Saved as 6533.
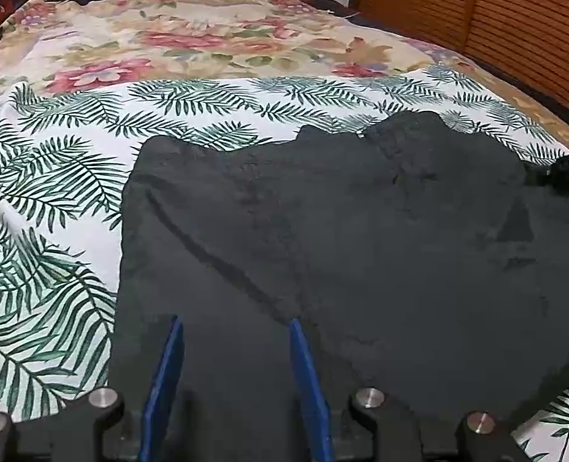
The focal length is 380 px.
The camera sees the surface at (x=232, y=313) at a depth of 19.6 cm.
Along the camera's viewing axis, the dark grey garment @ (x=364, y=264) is 24.7 cm out.
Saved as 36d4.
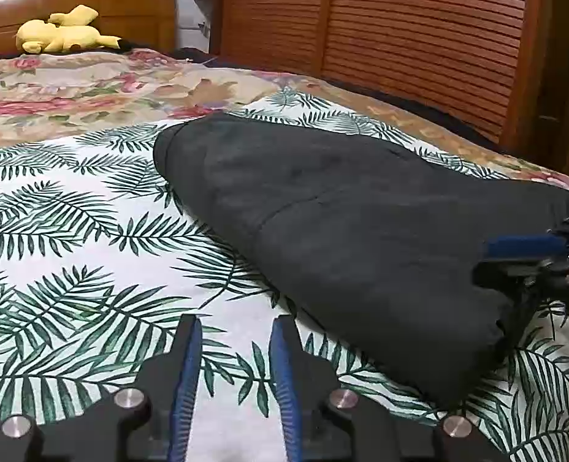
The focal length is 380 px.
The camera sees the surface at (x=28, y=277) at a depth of 24.6 cm.
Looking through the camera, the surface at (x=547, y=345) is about 23.9 cm away.
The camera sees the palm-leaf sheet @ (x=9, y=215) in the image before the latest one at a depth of 24.6 cm.
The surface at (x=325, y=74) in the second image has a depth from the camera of 117.4 cm.
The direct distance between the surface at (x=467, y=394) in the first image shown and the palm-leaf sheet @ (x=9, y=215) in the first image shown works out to 34.7 cm.
